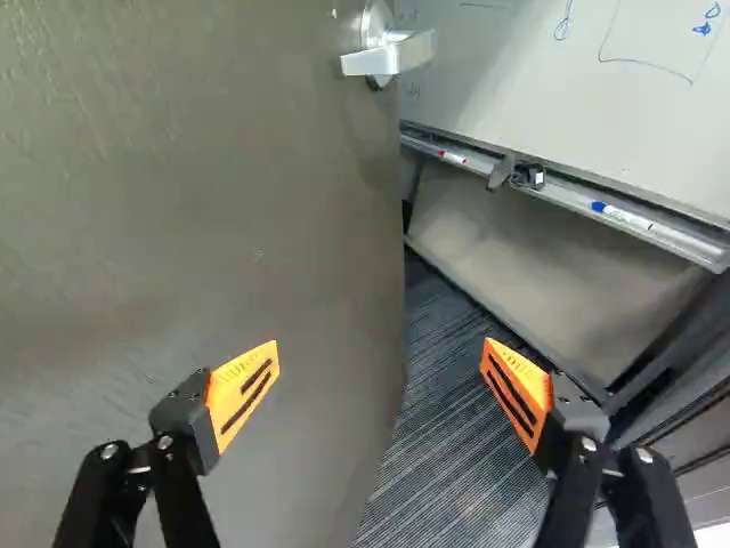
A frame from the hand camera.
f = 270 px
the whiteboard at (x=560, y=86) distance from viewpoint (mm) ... 602
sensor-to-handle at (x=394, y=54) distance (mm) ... 261
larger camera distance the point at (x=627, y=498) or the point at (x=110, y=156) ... point at (x=110, y=156)
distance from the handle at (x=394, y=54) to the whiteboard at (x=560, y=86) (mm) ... 574
